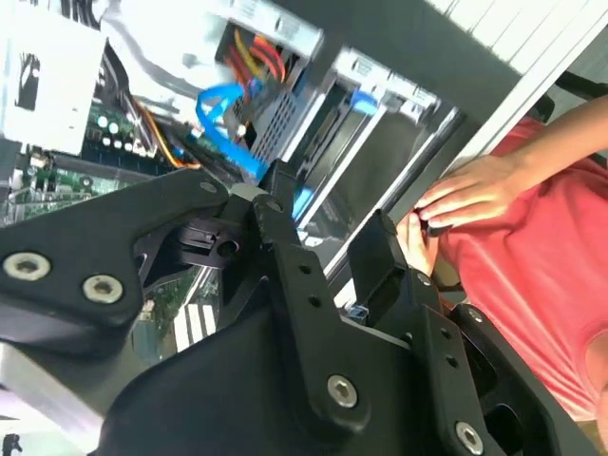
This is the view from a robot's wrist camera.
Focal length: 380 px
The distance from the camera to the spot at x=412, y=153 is 26.4 centimeters.
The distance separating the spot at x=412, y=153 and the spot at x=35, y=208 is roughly 34.9 centimeters.
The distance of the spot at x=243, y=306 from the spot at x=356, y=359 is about 4.0 centimeters.
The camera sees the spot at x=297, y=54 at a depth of 26.3 centimeters.
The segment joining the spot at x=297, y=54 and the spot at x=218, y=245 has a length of 19.7 centimeters.
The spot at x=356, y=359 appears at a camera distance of 7.3 centimeters.
